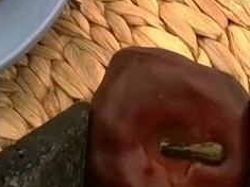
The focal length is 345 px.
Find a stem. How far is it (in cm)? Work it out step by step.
Pixel: (195, 149)
Edge pixels: (161, 151), (224, 153)
Size in the image = √((224 − 161)² + (153 − 151)²) = 63 px
Physical size ≈ 1.7 cm
Depth = focal length × physical size ÷ size in the image = 345 × 1.7 ÷ 63 = 9.3 cm
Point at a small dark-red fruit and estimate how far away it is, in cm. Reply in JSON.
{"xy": [169, 139], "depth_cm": 9.7}
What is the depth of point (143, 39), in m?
0.197
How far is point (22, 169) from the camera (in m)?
0.063
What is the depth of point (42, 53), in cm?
19.3
